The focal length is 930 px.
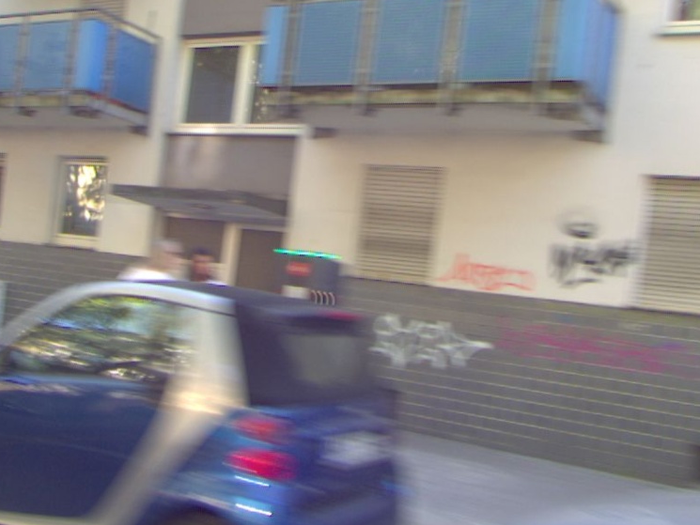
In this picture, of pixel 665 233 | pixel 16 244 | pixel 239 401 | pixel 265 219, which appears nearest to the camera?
pixel 239 401

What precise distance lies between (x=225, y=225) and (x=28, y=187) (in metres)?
3.76

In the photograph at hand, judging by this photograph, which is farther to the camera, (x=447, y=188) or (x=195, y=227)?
(x=195, y=227)

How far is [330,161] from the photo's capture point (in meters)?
11.9

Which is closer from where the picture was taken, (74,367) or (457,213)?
(74,367)

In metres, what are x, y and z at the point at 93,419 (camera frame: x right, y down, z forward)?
(-1.21, 0.71, 4.27)

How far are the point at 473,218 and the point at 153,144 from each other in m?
5.04

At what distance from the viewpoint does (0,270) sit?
14.6 meters

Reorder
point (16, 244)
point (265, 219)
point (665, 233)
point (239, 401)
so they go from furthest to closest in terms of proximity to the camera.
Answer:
point (16, 244) → point (265, 219) → point (665, 233) → point (239, 401)

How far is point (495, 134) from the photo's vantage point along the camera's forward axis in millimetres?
10929

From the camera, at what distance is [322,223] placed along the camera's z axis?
11.9 m

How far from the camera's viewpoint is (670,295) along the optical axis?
9.93 m

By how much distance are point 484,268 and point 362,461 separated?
21.6ft

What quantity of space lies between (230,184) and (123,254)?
2.03 m

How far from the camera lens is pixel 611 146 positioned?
33.8ft

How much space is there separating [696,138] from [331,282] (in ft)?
15.8

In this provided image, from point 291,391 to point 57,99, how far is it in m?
9.59

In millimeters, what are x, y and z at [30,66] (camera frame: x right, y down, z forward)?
(-4455, -2628, 12765)

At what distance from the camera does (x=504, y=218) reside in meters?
10.8

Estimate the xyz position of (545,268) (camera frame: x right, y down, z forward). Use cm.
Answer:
(215, 7, 1046)

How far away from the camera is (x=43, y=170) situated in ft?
47.0

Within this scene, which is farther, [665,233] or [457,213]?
[457,213]

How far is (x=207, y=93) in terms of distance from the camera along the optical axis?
1399 cm
